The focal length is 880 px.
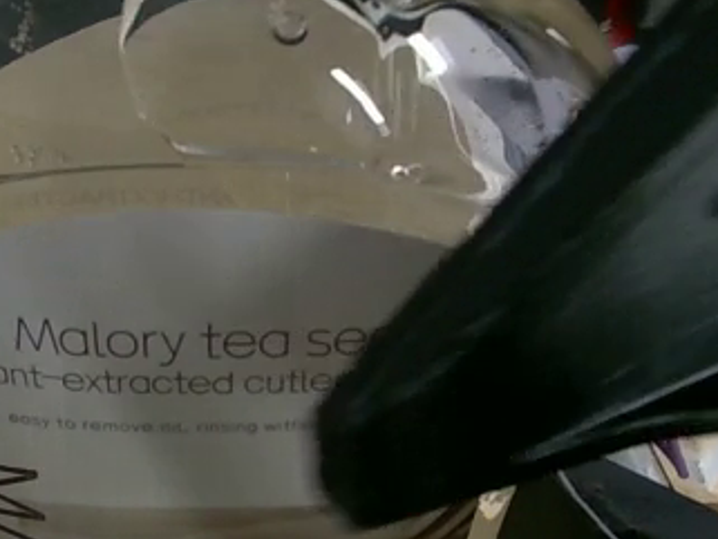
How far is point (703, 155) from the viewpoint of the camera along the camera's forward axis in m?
0.063

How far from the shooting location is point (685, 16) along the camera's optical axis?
65mm

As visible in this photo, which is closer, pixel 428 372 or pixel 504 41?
pixel 428 372

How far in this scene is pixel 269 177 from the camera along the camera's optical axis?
7.6 cm

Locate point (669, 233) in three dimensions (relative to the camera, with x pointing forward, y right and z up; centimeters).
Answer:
(6.6, 2.2, 0.3)

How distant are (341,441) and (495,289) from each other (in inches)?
0.66

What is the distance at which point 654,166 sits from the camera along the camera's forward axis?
0.063 metres

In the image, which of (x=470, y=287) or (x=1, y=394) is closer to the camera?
(x=470, y=287)

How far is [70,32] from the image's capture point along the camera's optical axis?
0.251 feet

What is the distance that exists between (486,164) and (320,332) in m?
0.022

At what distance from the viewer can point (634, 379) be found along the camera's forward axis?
7.4 cm

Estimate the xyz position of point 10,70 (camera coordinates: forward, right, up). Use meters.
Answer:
(0.076, -0.032, 0.018)

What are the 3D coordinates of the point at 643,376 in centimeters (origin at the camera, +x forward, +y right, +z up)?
(7.5, 2.3, -0.9)

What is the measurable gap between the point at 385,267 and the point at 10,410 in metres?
0.042

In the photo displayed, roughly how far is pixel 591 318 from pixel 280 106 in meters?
0.031

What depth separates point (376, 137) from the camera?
0.258 feet

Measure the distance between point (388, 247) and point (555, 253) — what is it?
2.0 centimetres

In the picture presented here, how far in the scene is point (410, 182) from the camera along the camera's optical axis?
0.263 feet

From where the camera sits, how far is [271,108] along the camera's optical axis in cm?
7.6

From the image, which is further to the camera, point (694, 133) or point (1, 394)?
point (1, 394)
